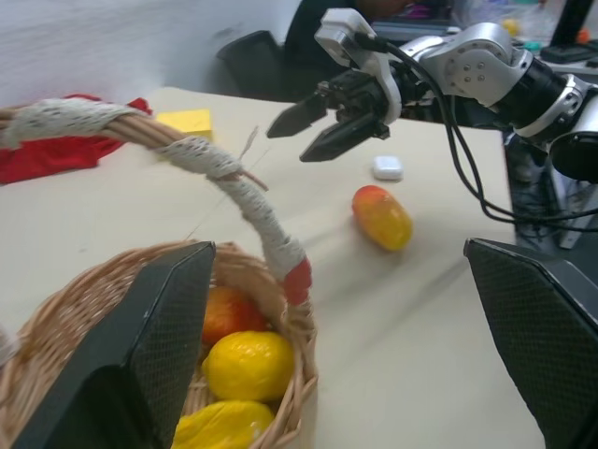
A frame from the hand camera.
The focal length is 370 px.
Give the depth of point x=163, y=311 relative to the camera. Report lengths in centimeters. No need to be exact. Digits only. 7
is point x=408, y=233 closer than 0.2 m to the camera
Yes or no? No.
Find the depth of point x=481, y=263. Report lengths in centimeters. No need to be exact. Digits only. 9
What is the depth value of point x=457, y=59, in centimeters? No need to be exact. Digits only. 32
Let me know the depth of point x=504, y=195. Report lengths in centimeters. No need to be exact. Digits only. 51
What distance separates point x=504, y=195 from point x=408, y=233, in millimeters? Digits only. 195
